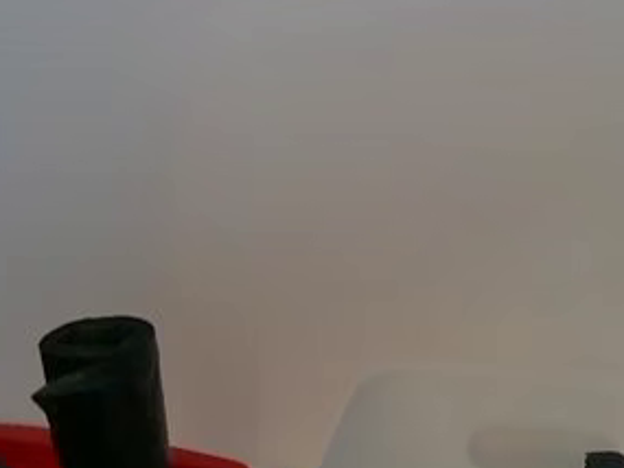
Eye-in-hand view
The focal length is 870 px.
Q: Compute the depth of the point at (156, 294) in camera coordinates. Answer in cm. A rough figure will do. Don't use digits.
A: Fifty-three centimetres
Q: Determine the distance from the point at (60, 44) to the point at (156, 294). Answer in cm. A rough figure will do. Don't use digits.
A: Sixteen centimetres
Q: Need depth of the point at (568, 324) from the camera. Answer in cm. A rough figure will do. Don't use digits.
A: Forty-six centimetres
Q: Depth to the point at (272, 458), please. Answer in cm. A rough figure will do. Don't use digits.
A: Fifty-five centimetres
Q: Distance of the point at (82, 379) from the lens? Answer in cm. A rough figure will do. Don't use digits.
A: Thirty-five centimetres
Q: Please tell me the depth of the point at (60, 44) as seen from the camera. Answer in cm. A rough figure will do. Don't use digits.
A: Fifty centimetres
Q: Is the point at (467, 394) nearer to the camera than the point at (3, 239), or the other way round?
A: The point at (467, 394)
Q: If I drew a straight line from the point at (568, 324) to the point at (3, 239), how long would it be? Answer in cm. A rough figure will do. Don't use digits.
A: Thirty-five centimetres
